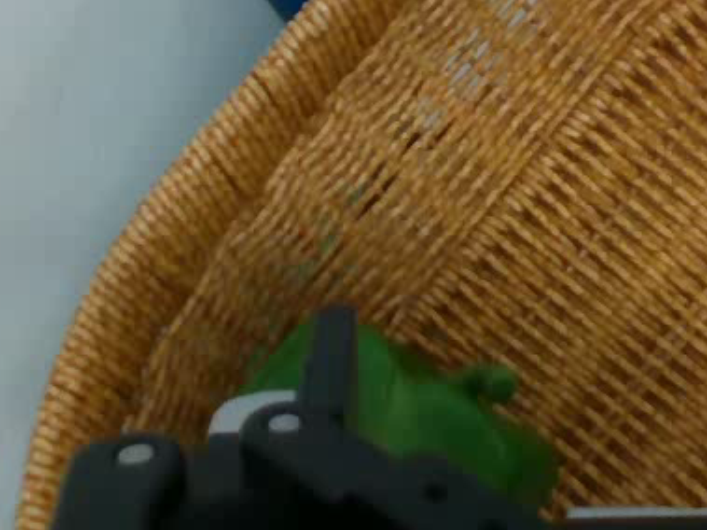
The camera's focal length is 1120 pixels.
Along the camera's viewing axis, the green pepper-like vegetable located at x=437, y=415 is 246 mm out.
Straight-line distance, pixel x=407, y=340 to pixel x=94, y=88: 189 mm.
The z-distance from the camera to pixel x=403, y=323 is 297 mm.
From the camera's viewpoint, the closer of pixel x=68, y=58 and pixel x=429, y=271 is pixel x=429, y=271.
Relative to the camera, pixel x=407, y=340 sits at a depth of 296 mm.
